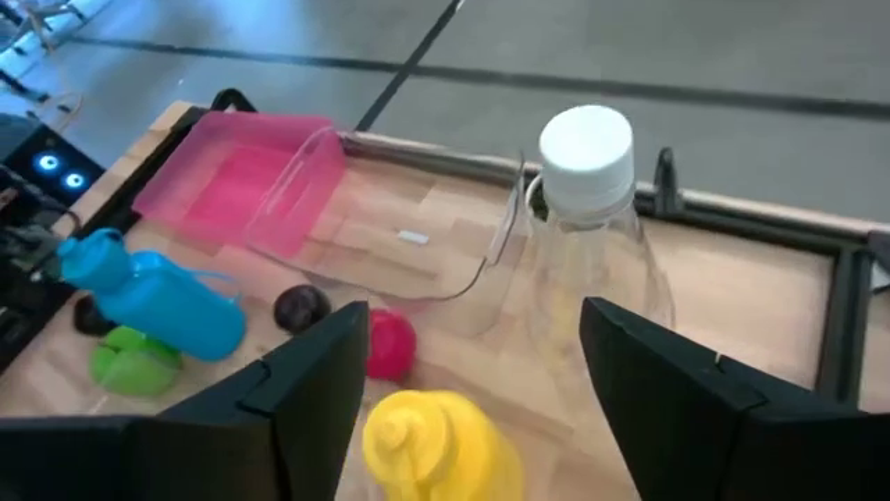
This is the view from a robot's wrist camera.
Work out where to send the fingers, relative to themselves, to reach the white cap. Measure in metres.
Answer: Right: 0.034 meters, up: 0.033 meters, forward: 0.049 meters.
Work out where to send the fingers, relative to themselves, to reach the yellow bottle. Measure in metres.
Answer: Left: 0.016 meters, down: 0.111 meters, forward: 0.079 meters.
